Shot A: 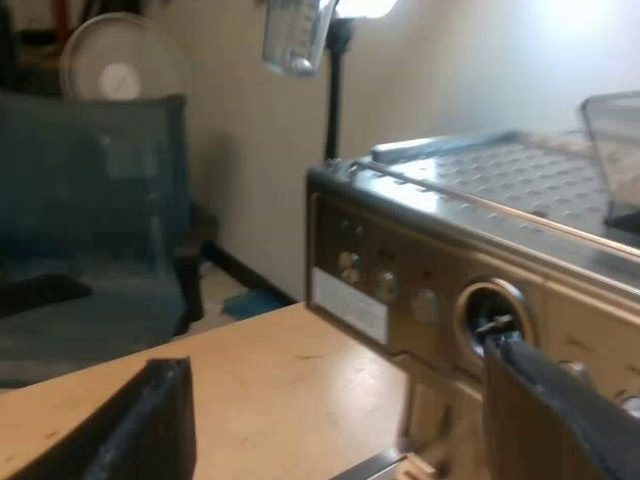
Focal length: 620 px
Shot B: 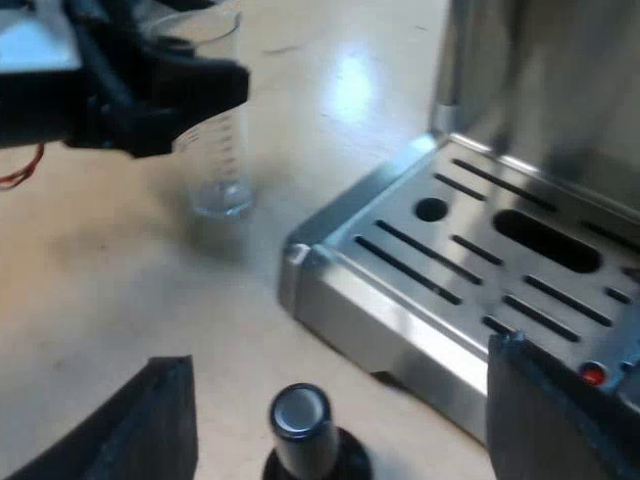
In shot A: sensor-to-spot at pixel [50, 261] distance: 147 cm
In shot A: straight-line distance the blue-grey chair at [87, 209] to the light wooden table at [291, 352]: 82 cm
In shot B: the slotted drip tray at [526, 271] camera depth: 29 cm
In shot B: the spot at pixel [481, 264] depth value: 30 cm
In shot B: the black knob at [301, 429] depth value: 23 cm
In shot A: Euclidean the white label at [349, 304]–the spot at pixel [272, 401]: 36 cm
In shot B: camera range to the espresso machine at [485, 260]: 30 cm
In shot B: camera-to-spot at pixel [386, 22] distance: 59 cm
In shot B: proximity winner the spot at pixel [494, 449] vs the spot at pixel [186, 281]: the spot at pixel [494, 449]
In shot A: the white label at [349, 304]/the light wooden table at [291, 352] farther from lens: the light wooden table
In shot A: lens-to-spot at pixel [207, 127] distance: 230 cm
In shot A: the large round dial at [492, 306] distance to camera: 28 cm
